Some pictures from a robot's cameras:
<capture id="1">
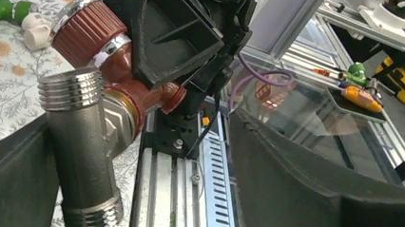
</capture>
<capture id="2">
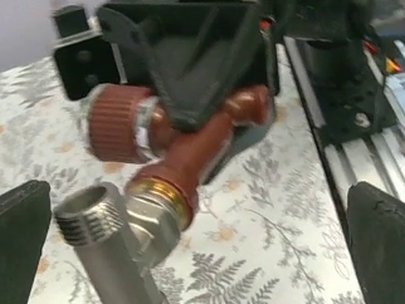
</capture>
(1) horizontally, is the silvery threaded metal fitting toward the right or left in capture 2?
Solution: Left.
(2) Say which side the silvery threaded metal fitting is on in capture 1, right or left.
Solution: Left.
